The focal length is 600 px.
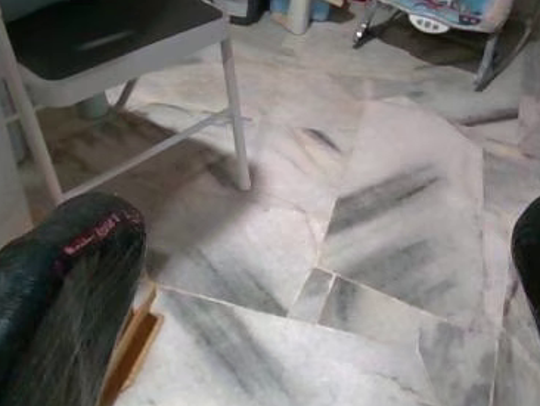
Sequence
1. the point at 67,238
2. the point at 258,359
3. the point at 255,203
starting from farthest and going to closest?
the point at 255,203
the point at 258,359
the point at 67,238

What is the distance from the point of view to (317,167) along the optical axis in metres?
1.306

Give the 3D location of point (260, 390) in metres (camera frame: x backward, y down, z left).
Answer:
(-0.912, 0.287, 0.014)

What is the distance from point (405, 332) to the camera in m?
1.015

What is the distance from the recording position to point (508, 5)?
5.235ft

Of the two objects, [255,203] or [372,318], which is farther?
[255,203]

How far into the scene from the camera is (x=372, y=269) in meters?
1.110

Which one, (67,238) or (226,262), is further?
(226,262)

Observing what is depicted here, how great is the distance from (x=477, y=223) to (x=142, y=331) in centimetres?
71.4

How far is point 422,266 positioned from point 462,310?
0.112 meters

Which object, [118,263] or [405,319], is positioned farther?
[405,319]

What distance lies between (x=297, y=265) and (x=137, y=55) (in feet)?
1.538

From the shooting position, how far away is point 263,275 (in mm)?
1072

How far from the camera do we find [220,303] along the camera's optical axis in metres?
1.019

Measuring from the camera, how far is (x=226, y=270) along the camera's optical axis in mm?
1072

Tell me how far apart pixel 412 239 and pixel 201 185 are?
44.2cm

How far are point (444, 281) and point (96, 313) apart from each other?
43.01 inches

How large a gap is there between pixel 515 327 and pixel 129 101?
98.3 cm

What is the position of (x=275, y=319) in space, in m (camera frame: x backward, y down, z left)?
(-1.008, 0.197, -0.009)

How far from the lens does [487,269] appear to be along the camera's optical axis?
114.0 centimetres

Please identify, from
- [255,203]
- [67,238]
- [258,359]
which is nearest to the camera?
[67,238]

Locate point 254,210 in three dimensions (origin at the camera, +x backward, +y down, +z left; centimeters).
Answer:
(-119.1, 1.4, 3.0)

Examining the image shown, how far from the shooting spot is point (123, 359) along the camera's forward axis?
90.5cm
